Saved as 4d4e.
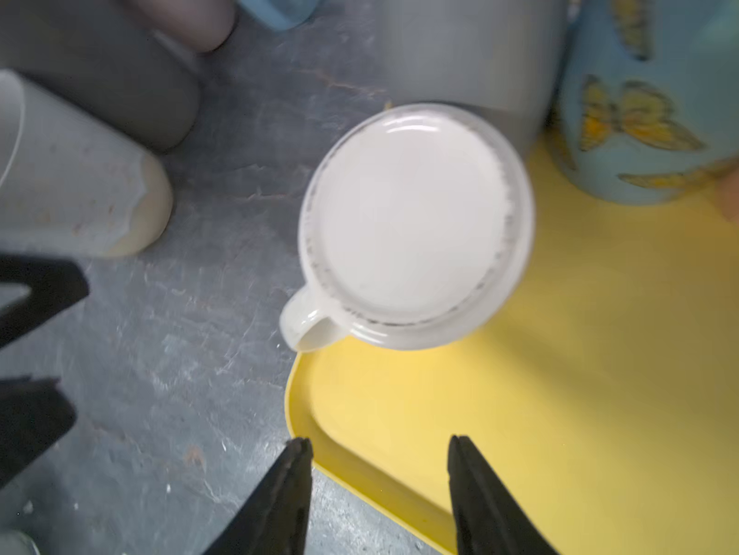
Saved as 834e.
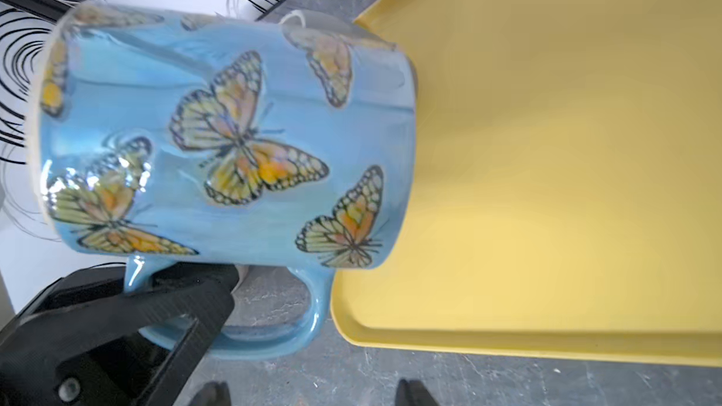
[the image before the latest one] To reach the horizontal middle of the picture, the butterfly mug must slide left.
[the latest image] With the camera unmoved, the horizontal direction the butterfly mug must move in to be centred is right.
